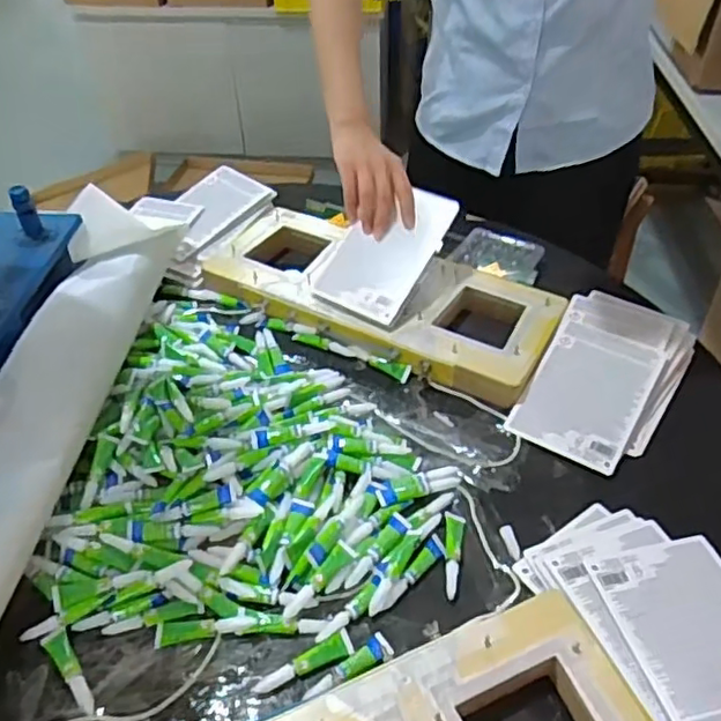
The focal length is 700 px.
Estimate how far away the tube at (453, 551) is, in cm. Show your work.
Edges: (455, 513), (452, 601)
Real span: about 7.8 cm
Apparent span = sqrt((455 - 452)^2 + (601 - 513)^2) = 88 px
Distance = focal length * real span / apparent span = 700 * 7.8 / 88 = 62.0 cm
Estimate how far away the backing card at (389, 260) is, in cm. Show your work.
Edges: (423, 190), (347, 311)
Real span: about 16.9 cm
Apparent span = sqrt((423 - 347)^2 + (311 - 190)^2) = 143 px
Distance = focal length * real span / apparent span = 700 * 16.9 / 143 = 82.7 cm
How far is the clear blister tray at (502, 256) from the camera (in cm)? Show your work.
Edges: (453, 249), (538, 274)
Real span: about 11.5 cm
Apparent span = sqrt((538 - 453)^2 + (274 - 249)^2) = 89 px
Distance = focal length * real span / apparent span = 700 * 11.5 / 89 = 90.4 cm
